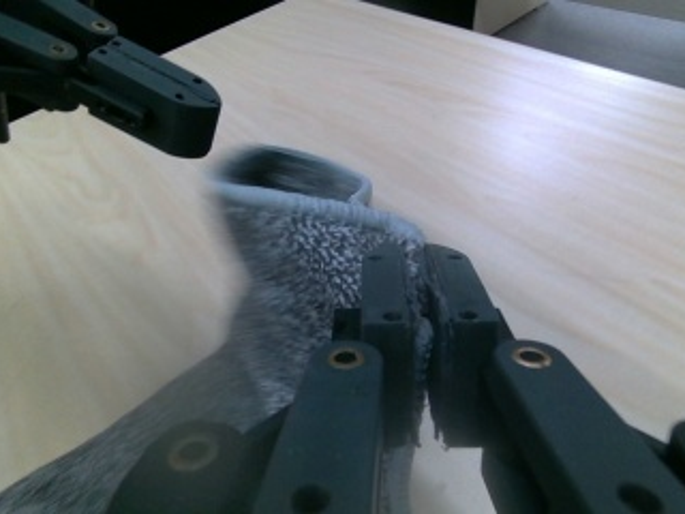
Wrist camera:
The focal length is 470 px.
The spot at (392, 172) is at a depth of 30.8 cm.
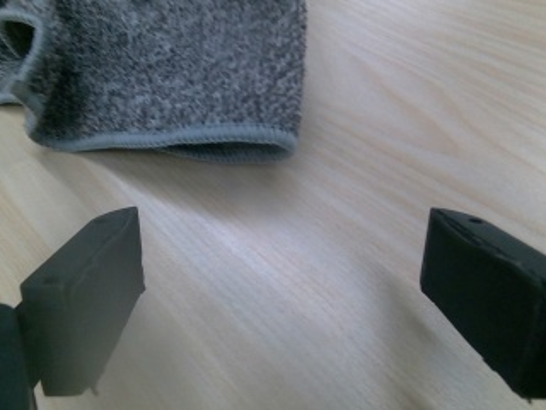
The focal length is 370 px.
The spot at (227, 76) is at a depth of 12.6 cm.
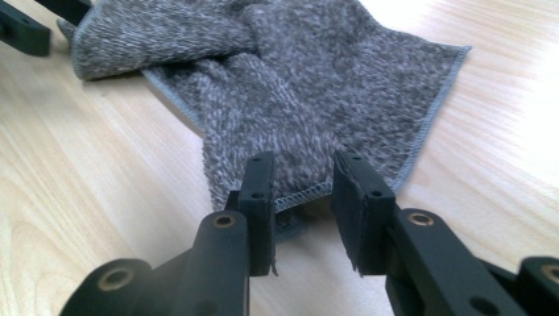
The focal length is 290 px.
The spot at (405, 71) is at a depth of 20.4 cm.
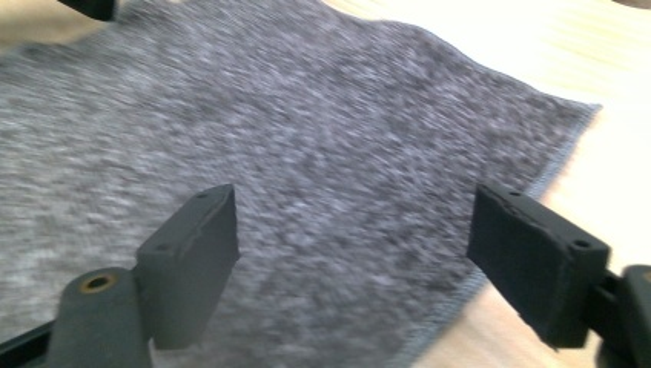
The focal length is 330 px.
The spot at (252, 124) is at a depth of 18.3 cm.
